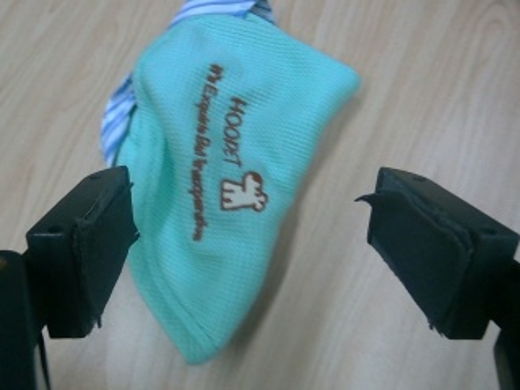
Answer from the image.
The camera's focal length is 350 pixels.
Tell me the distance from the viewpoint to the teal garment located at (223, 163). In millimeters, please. 175 millimeters
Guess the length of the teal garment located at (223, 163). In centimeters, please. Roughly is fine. 17 centimeters
